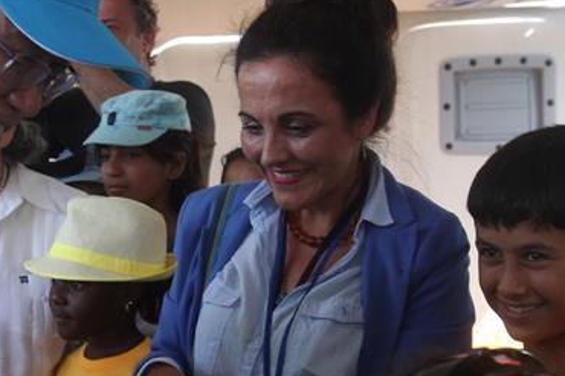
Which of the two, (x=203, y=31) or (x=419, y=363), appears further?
(x=203, y=31)

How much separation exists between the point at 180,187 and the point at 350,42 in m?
1.37

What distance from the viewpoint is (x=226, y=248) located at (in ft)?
6.68

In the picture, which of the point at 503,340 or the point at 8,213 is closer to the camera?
the point at 8,213

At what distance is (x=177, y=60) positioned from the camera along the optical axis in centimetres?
573

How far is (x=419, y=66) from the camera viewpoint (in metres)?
5.81

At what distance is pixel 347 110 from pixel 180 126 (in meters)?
1.25

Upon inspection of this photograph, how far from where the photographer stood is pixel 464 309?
6.23ft

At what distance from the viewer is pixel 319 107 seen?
75.8 inches

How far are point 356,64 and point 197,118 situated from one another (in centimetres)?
184

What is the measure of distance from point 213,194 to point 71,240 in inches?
21.7

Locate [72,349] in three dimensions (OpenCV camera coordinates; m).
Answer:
(-0.54, 0.41, 2.68)

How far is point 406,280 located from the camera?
72.5 inches

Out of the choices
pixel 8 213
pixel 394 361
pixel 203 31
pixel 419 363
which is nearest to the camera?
pixel 419 363

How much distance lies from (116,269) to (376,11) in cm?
90

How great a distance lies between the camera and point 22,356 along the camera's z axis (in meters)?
2.70

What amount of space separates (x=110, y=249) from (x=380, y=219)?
33.5 inches

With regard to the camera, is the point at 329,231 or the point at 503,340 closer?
the point at 329,231

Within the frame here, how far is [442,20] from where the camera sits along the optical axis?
5.81 m

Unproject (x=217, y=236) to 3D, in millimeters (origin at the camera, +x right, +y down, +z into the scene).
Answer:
(-126, 93, 2063)

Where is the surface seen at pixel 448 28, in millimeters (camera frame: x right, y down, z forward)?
(863, -832, 5806)

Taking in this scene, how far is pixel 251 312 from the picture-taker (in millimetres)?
1931

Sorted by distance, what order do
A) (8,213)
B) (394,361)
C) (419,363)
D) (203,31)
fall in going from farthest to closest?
1. (203,31)
2. (8,213)
3. (394,361)
4. (419,363)
